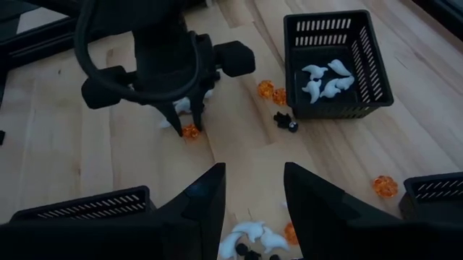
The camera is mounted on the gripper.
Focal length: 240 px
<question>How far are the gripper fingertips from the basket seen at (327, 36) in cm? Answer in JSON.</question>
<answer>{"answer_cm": 31.9}</answer>
